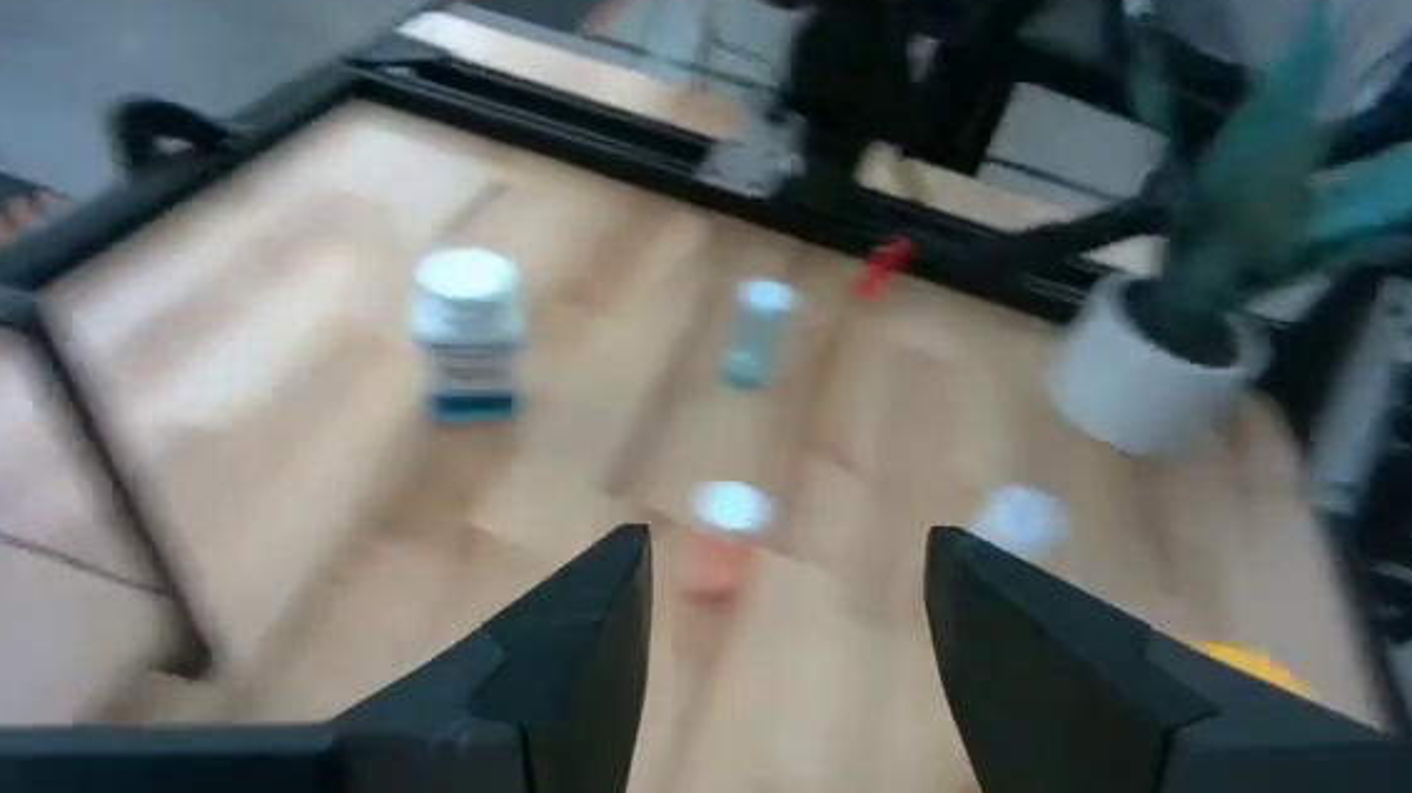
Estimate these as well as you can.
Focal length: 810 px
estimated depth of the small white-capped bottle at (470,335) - 15 inches.
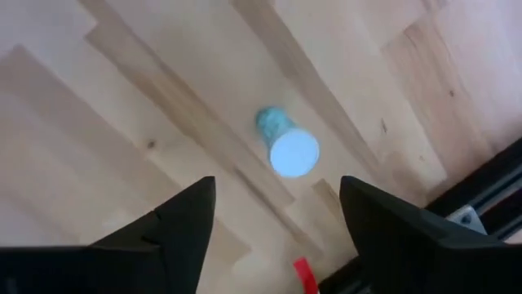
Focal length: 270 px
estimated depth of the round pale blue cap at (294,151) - 5 inches.
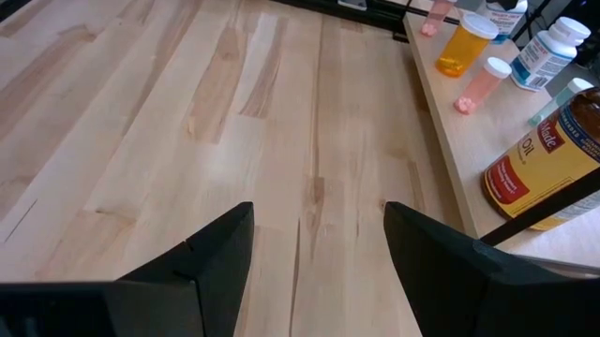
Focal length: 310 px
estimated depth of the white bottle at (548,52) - 15 inches.
